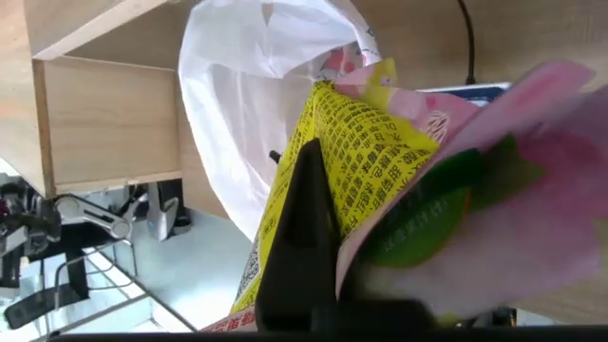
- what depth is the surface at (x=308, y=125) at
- around 14.4 centimetres
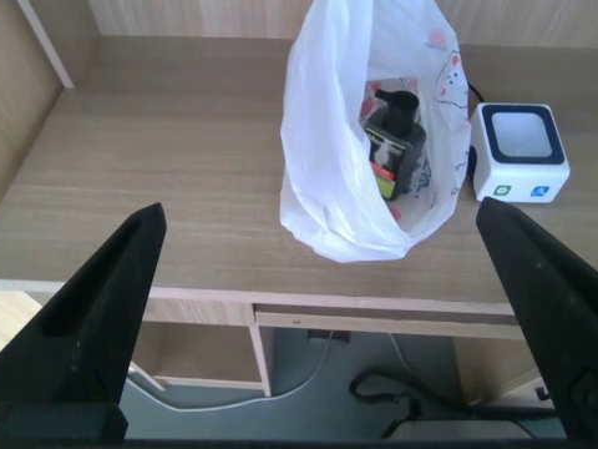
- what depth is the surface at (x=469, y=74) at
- around 65.5 centimetres
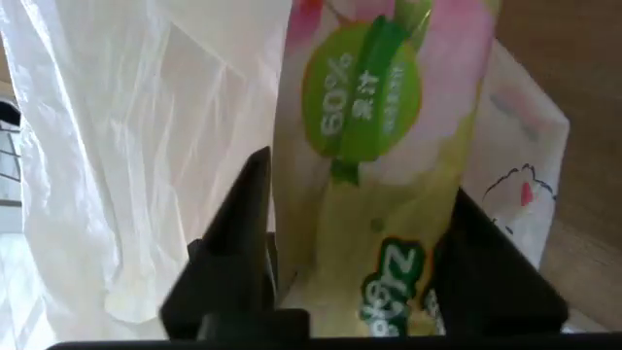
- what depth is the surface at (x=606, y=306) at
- around 17.1 centimetres
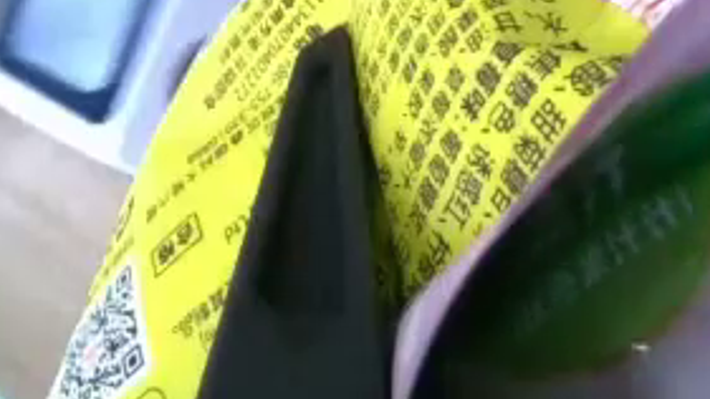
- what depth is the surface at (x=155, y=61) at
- around 35.2 centimetres
